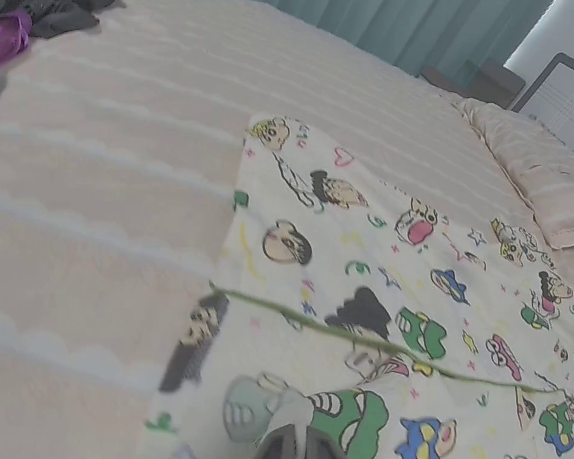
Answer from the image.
Distance, the surface at <560, 383> to the surface at <130, 394>?
A: 0.254 m B: 0.169 m C: 0.381 m D: 0.113 m
C
Looking at this photo, is the surface at <481, 412> or the surface at <392, 190> farther from where the picture was taken?
A: the surface at <392, 190> B: the surface at <481, 412>
A
How far away does the surface at <234, 129> sit from the point where this was shot?
A: 0.149 m B: 0.070 m C: 0.314 m
C
Depth to the surface at <418, 76>, please.
A: 0.883 m B: 1.489 m C: 0.524 m D: 2.511 m
B
